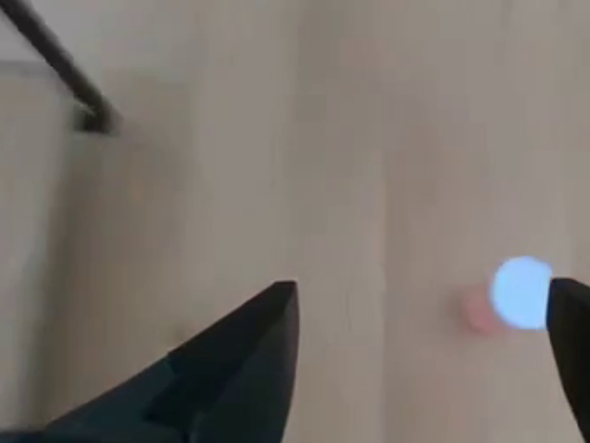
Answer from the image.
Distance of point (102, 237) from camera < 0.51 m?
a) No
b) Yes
b) Yes
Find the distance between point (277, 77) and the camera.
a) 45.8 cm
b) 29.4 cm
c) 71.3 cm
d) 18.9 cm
b) 29.4 cm
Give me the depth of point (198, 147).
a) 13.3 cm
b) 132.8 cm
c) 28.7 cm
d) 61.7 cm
c) 28.7 cm
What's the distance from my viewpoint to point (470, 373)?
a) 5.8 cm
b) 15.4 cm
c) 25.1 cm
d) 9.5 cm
c) 25.1 cm
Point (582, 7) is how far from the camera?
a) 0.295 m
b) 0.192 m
a) 0.295 m
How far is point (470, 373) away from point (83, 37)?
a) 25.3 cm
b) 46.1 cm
a) 25.3 cm
